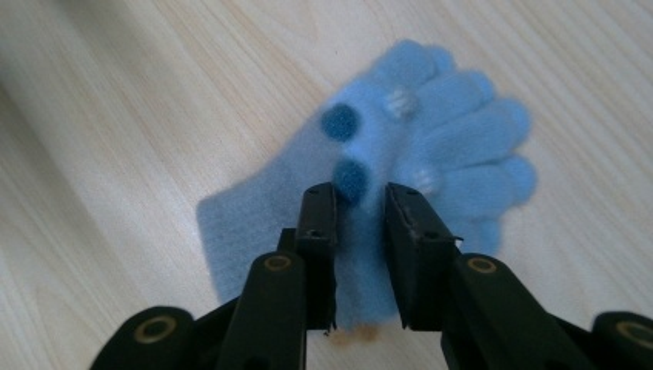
viewer distance to the spot at <596, 176> (inches) = 5.4
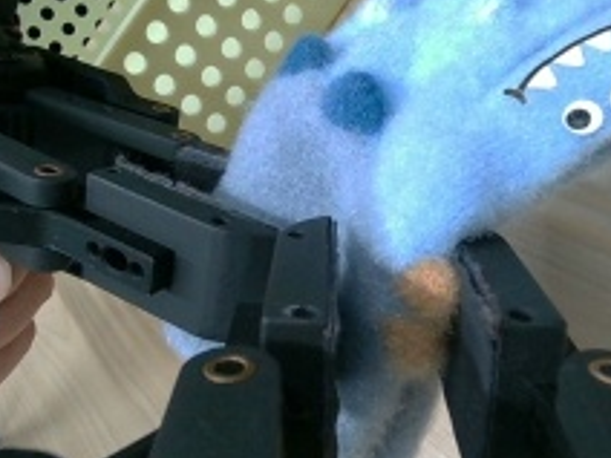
viewer distance to the spot at <108, 197> (inches) = 4.7
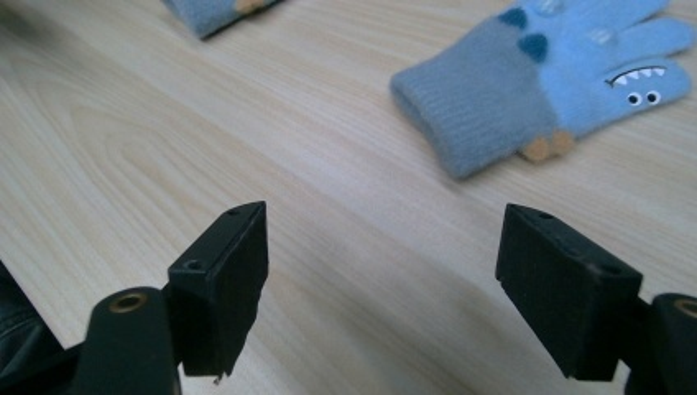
viewer distance to the spot at <160, 167> (inches) = 6.7
